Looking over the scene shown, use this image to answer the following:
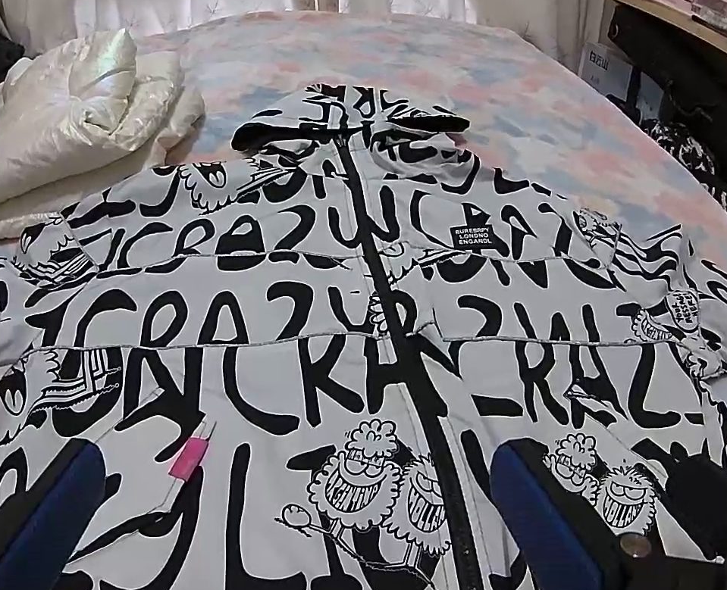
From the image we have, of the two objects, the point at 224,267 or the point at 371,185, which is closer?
the point at 224,267

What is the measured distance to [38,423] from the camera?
0.877 ft

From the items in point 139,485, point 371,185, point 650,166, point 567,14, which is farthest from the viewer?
point 567,14

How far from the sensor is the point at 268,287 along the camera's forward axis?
1.271 ft

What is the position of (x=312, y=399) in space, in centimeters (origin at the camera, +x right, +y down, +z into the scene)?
(-3.3, 6.9, 30.2)

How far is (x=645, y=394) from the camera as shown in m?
0.32

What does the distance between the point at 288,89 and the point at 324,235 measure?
52.1cm

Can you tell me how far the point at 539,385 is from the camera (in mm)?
323

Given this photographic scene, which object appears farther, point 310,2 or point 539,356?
point 310,2

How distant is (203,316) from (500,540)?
0.27m

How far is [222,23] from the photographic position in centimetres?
125.2

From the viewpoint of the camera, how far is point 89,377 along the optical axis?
0.30 m

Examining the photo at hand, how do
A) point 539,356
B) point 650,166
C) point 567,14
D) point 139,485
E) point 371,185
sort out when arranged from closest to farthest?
point 139,485 → point 539,356 → point 371,185 → point 650,166 → point 567,14

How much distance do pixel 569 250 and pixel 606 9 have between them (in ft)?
3.97

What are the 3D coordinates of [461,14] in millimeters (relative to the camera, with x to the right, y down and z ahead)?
(352, -907, 1307)

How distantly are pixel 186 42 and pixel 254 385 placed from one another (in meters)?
1.35

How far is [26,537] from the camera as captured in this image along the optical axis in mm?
61

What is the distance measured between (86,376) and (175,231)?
200 millimetres

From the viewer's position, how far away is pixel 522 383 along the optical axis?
1.063ft

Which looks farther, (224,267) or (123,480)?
(224,267)

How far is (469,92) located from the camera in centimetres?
85.0

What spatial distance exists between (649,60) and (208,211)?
3.975 ft

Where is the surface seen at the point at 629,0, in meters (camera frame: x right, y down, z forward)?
(0.835, -0.865, 1.017)
